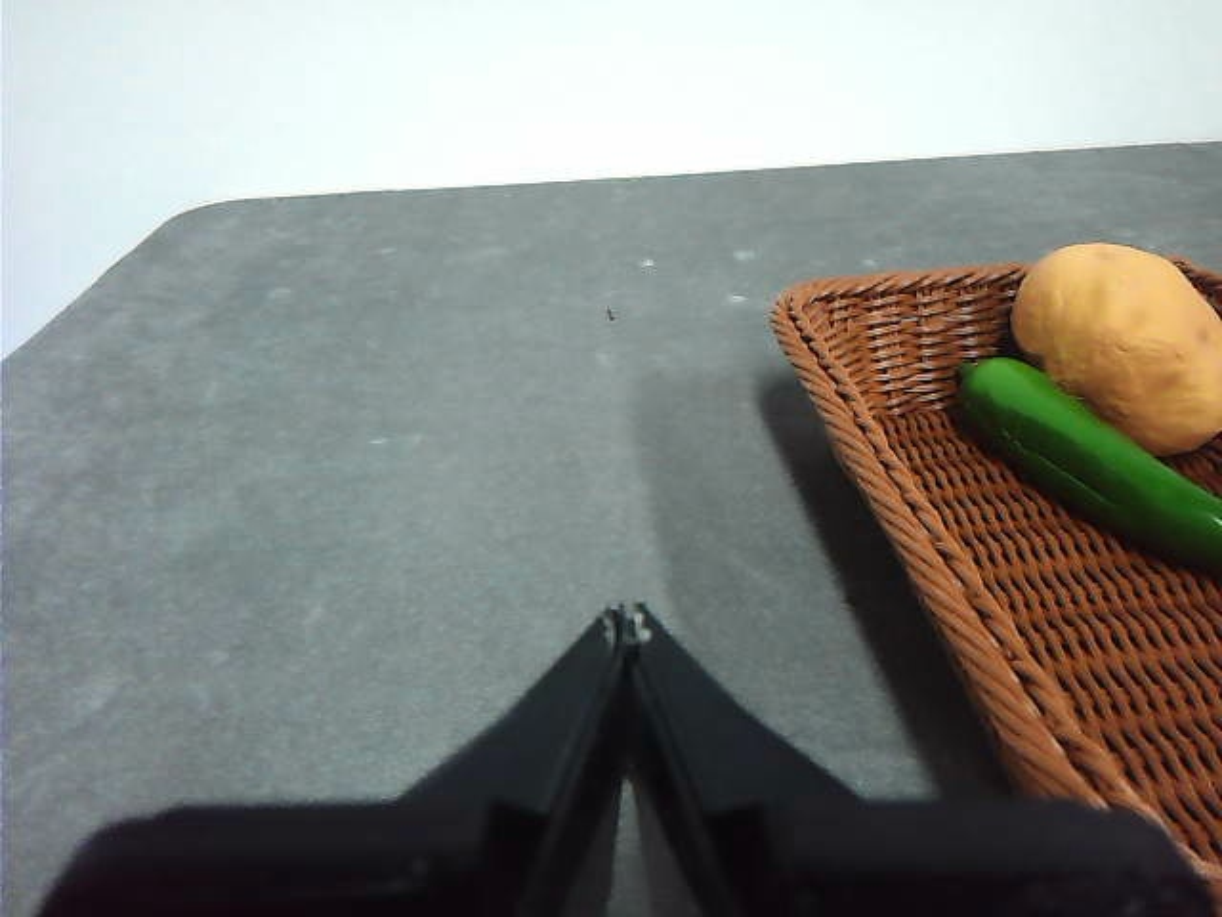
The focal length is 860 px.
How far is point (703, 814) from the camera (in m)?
0.075
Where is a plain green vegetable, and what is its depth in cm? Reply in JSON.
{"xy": [1089, 459], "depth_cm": 30.5}
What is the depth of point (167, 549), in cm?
33.8
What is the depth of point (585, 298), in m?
0.531
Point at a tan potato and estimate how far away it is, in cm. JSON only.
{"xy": [1127, 342], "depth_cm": 31.7}
